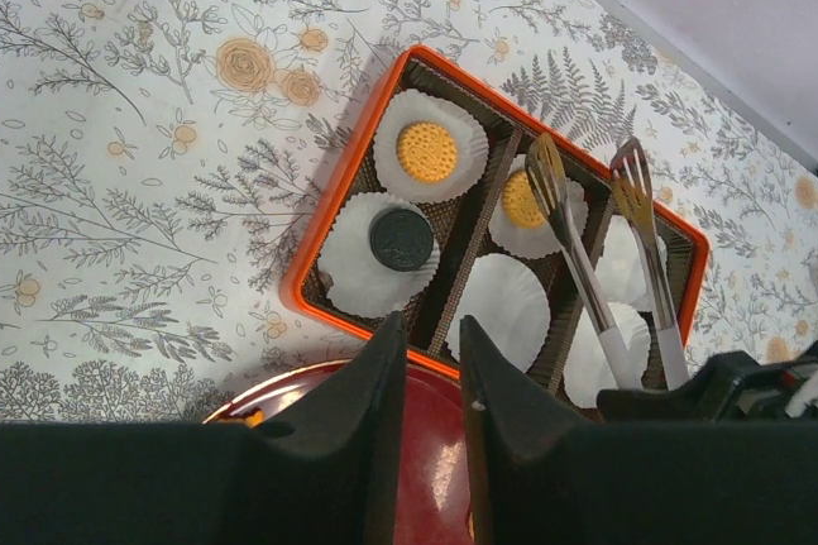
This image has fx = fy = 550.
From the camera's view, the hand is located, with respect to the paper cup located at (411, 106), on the right.
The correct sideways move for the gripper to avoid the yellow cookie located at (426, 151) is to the right.
